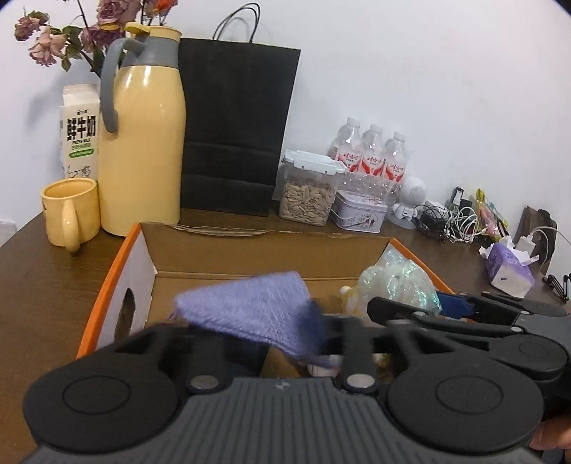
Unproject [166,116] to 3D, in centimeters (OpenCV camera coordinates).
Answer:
(-16.0, -16.8, 31.4)

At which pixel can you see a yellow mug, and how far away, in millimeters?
(71, 214), 256 millimeters

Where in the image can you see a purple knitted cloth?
[250, 307]

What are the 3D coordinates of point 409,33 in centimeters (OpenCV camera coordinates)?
(31.4, -51.3, 46.2)

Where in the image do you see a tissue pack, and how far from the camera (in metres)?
(507, 268), 0.405 metres

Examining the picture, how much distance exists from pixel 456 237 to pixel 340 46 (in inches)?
22.88

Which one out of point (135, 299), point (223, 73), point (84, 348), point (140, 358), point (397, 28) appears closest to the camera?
point (140, 358)

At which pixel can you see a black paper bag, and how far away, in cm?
[236,125], 44.2 cm

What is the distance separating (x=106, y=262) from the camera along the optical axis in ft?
0.95

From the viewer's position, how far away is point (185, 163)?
1.499ft

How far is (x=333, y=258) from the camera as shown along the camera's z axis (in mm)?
345

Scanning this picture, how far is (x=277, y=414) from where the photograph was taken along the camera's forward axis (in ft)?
0.16

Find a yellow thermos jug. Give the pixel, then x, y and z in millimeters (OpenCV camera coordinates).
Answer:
(143, 143), at (-187, -127, 305)

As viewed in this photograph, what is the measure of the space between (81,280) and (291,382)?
308 mm

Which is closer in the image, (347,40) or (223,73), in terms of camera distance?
(223,73)

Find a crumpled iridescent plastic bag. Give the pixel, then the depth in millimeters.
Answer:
[396,282], 188 millimeters

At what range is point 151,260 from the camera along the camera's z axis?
0.28 m

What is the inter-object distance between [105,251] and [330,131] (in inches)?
20.35

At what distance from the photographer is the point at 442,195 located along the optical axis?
693mm

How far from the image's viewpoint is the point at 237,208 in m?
0.50

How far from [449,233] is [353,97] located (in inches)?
17.73

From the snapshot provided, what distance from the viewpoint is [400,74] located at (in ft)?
1.70

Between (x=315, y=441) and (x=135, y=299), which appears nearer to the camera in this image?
(x=315, y=441)
